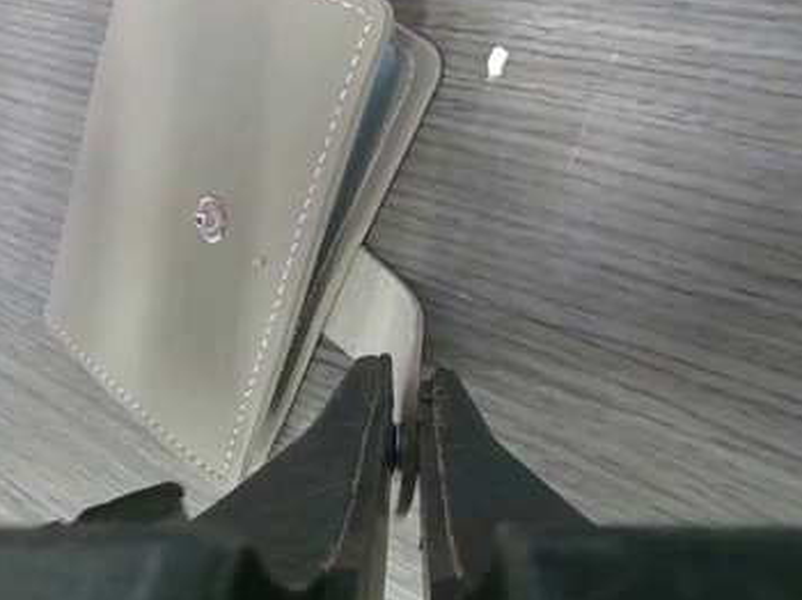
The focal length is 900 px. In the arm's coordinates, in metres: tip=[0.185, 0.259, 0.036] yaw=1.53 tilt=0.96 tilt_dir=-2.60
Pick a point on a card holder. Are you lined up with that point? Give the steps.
Card holder: pixel (262, 95)
Spot straight below the gripper: (475, 366)
Offset right in the image ≈ -0.031 m
Offset up in the image ≈ 0.049 m
Image right, in the arm's axes = (cos(yaw), sin(yaw)) = (cos(1.53), sin(1.53)) = (0.041, 0.999)
Image up, in the arm's axes = (-sin(yaw), cos(yaw)) = (-0.999, 0.041)
Move = offset right × image right + offset up × image up = -0.031 × (0.041, 0.999) + 0.049 × (-0.999, 0.041) = (-0.050, -0.029) m
Target = tip + move = (0.185, 0.259) + (-0.050, -0.029) = (0.135, 0.230) m
Distance to move = √((-0.050)² + (-0.029)²) = 0.058 m
Lined up (within 0.02 m)? 0.058 ≥ 0.02, so no
